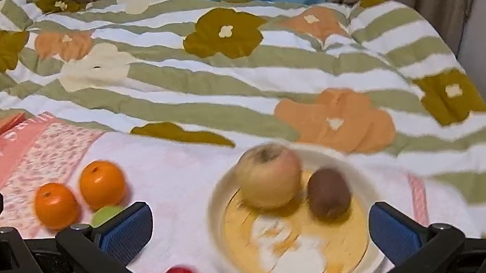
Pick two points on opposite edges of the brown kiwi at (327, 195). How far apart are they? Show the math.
Real span ~ 4.9 cm
Edges: (307, 195), (352, 195)
Span in pixels = 352 - 307 = 45 px
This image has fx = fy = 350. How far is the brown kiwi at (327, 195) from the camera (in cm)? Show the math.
Depth = focal length * real span / span in pixels = 350 * 4.9 / 45 = 38.1 cm
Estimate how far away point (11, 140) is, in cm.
45.4
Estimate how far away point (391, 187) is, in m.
0.406
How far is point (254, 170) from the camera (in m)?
0.353
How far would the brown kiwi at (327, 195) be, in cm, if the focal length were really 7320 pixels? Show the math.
Depth = focal length * real span / span in pixels = 7320 * 4.9 / 45 = 797.1 cm
